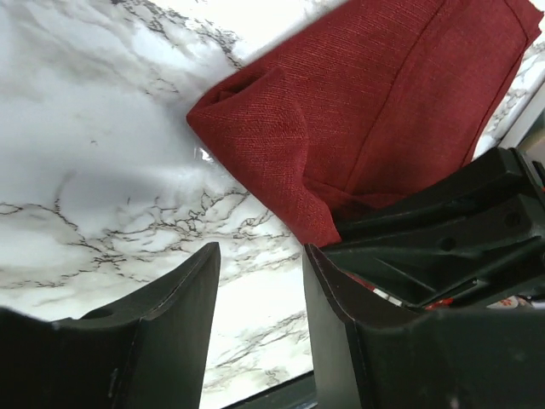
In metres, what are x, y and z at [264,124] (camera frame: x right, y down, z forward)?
(-0.005, -0.039, 0.157)

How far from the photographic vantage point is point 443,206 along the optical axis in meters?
0.193

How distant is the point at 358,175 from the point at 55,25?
7.48 inches

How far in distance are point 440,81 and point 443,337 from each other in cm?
25.4

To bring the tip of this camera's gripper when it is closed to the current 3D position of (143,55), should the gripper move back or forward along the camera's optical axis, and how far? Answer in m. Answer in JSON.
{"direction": "back", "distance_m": 0.022}

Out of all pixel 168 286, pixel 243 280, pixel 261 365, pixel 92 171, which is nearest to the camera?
pixel 168 286

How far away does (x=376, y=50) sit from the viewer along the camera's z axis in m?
0.186

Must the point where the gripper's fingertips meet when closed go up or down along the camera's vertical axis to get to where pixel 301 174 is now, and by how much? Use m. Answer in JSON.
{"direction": "up", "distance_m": 0.038}

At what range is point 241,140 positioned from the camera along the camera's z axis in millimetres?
153

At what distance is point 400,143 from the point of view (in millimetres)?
254

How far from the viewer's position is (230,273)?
0.719 feet

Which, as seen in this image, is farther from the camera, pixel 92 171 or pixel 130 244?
pixel 130 244

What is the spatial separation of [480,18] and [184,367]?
0.917ft

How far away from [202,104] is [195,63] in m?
0.017

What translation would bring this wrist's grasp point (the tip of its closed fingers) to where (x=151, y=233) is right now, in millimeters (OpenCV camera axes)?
(-56, -6, 19)

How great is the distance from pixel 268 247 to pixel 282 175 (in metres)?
0.074

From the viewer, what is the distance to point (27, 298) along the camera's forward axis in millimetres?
149

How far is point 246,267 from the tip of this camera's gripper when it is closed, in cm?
8.0

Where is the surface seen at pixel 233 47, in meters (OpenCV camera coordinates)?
(-0.018, -0.070, 0.145)

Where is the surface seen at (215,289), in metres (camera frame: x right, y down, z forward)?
(-0.023, 0.032, 0.131)

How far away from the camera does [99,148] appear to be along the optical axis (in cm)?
13.4

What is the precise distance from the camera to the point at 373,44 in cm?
18.2

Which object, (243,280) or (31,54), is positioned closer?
(31,54)

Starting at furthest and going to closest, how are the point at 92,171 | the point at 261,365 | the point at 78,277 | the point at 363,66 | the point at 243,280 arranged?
the point at 261,365, the point at 243,280, the point at 363,66, the point at 78,277, the point at 92,171

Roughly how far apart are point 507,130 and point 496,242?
26.7 centimetres

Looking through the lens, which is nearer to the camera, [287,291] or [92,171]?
[92,171]

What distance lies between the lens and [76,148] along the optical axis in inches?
5.10
